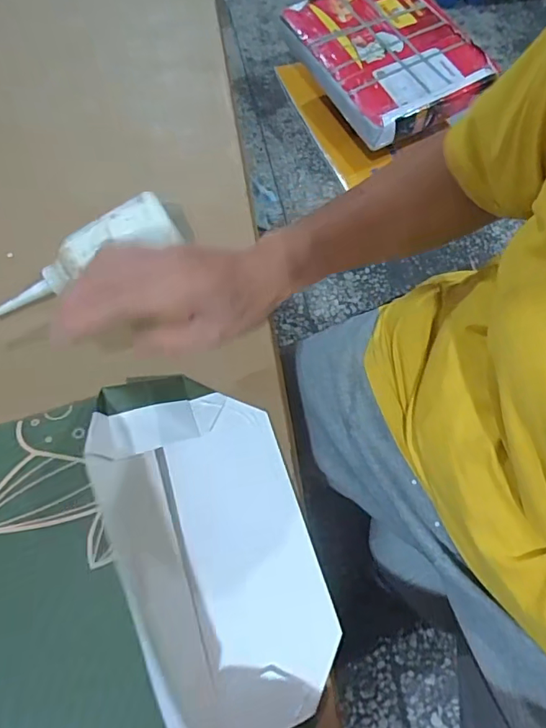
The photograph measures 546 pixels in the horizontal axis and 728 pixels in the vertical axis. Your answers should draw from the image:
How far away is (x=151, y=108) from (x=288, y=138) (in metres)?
0.87

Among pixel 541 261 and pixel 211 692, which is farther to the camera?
pixel 211 692

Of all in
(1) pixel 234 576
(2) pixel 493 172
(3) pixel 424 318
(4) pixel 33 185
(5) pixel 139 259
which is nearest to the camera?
(2) pixel 493 172

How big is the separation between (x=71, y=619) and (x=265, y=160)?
1244 mm

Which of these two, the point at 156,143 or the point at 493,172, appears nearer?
the point at 493,172

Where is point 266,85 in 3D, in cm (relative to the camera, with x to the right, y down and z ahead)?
(-0.9, -89.3, 145.5)

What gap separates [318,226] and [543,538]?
25.1 centimetres

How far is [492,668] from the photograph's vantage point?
0.37 metres

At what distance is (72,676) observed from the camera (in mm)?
355

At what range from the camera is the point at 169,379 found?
0.41 meters

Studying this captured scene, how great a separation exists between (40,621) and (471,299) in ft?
1.17

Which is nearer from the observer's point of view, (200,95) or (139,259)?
(139,259)

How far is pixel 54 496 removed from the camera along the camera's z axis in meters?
0.38

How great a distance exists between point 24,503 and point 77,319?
0.13 m

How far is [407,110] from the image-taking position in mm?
1105

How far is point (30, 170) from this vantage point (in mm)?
578

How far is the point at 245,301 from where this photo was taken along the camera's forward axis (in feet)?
1.12

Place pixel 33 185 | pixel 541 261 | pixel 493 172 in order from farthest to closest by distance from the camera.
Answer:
pixel 33 185 > pixel 493 172 > pixel 541 261

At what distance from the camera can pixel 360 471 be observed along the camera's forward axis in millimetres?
476

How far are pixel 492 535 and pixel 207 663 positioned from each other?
0.20m

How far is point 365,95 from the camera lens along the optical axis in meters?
1.14

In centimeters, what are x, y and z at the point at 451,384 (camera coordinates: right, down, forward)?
(13.2, 1.0, 34.4)

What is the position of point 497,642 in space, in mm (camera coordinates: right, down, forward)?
(168, 194, 370)
